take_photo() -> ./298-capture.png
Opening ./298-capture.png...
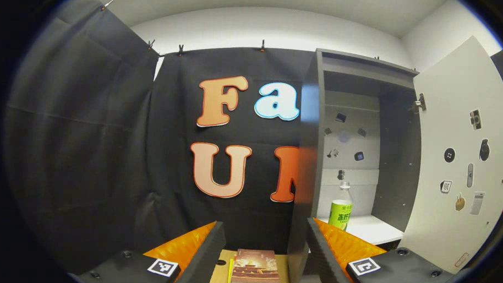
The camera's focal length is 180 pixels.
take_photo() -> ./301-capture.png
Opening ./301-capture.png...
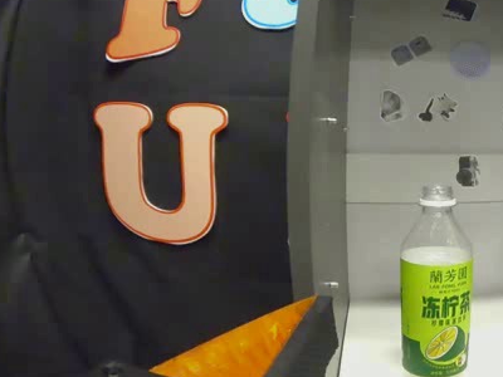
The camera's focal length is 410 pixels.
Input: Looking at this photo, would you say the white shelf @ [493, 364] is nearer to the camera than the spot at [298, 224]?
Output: No
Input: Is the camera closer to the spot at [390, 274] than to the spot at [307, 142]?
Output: No
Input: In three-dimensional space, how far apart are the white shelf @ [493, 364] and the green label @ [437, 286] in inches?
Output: About 5.5 in
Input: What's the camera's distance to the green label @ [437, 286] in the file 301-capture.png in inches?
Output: About 11.3 in
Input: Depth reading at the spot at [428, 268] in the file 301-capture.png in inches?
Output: About 11.4 in
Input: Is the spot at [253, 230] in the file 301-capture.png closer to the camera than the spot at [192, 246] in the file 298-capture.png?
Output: No
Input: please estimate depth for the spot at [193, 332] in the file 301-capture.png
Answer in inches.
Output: About 34.1 in
